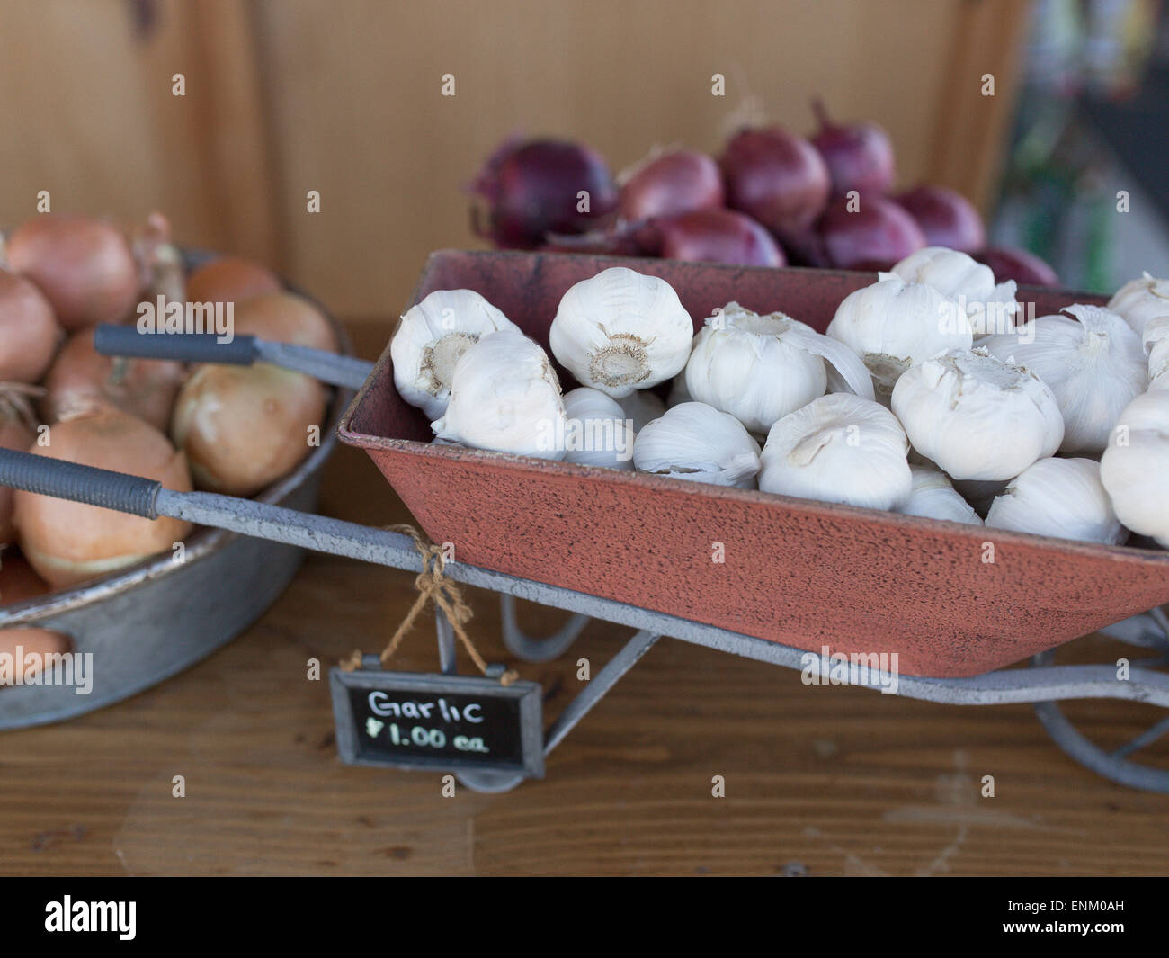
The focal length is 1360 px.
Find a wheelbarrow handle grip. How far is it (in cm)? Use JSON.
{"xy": [175, 345], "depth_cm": 55.2}
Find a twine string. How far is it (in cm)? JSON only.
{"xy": [440, 598], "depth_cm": 49.5}
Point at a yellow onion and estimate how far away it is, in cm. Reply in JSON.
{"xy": [93, 526], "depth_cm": 55.5}
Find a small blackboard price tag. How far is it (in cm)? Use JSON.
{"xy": [436, 721], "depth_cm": 52.4}
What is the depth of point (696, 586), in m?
0.478
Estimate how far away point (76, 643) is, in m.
0.548
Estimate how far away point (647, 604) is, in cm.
49.4
